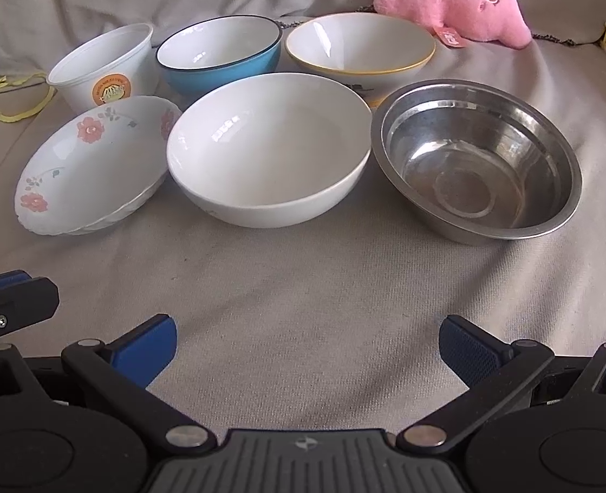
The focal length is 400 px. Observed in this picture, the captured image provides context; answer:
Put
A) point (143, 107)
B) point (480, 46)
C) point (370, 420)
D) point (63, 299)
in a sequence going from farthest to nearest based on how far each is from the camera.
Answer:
point (480, 46), point (143, 107), point (63, 299), point (370, 420)

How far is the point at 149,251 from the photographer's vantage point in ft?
1.047

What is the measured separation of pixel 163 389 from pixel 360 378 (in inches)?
5.17

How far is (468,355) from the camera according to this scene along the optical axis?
0.108 meters

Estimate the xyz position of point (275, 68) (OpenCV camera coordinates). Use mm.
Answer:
(-29, -187, 400)

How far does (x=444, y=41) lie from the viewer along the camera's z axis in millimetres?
479

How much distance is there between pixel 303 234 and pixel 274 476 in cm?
27.1

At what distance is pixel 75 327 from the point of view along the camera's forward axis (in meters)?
0.285

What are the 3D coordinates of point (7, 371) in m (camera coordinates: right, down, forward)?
(-0.064, 0.028, 0.069)

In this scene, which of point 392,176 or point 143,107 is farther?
point 143,107

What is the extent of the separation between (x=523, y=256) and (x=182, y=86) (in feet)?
1.165

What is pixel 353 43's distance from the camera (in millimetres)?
417

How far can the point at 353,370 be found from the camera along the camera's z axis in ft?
0.828

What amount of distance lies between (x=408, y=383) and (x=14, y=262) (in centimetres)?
37.0

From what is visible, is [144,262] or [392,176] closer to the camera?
[392,176]

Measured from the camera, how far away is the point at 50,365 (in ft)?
0.256

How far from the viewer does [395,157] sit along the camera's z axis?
0.313 meters

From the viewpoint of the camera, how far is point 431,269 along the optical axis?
11.44 inches

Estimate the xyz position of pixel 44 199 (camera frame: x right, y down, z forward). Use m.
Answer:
(-0.261, -0.043, 0.348)

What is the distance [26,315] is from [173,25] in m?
0.611

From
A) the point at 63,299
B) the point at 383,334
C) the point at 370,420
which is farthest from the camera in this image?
the point at 63,299

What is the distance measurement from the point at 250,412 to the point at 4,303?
0.535 feet

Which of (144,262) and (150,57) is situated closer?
(144,262)
